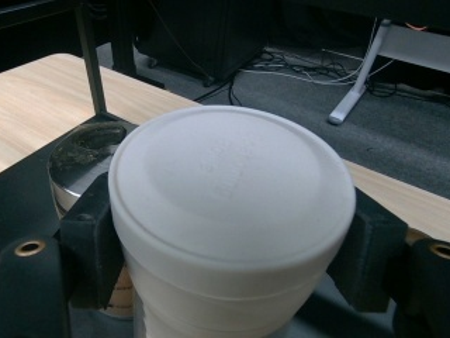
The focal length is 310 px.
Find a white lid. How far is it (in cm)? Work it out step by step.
Position in the image: (231, 185)
Endpoints: (111, 201), (353, 201)
Size in pixels = 353 − 111 = 242 px
Real size ≈ 5.3 cm
Depth = focal length × real size ÷ size in pixels = 310 × 5.3 ÷ 242 = 6.8 cm
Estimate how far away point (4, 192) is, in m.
0.265
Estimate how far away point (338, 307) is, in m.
0.201
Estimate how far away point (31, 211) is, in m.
0.251
